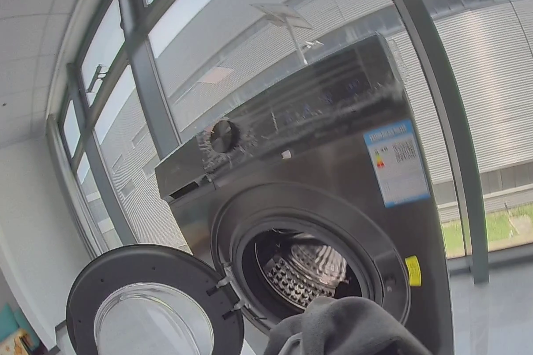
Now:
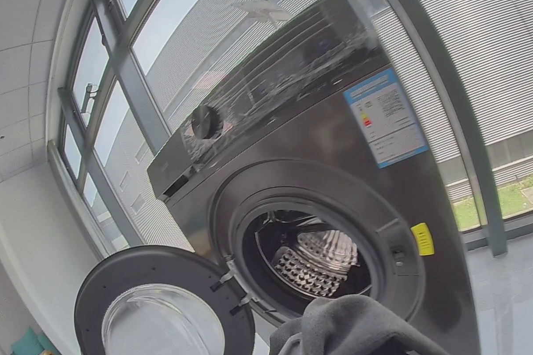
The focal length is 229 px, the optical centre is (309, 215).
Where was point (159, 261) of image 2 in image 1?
[159, 261]
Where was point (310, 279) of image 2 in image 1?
[299, 290]
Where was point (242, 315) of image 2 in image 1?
[233, 320]
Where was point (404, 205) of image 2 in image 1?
[400, 240]
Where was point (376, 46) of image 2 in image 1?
[401, 99]
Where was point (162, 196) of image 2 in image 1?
[167, 197]
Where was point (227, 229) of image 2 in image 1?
[229, 238]
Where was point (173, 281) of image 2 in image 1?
[171, 282]
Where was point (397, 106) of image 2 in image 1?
[409, 154]
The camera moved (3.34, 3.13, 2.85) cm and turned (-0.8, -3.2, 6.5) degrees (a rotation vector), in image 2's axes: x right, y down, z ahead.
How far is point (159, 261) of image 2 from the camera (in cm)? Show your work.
In image 1: (159, 261)
Lens distortion: too large to triangulate
Estimated depth ≈ 44.5 cm
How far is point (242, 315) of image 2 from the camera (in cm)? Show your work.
In image 1: (233, 320)
Lens distortion: too large to triangulate
Estimated depth ≈ 52.2 cm
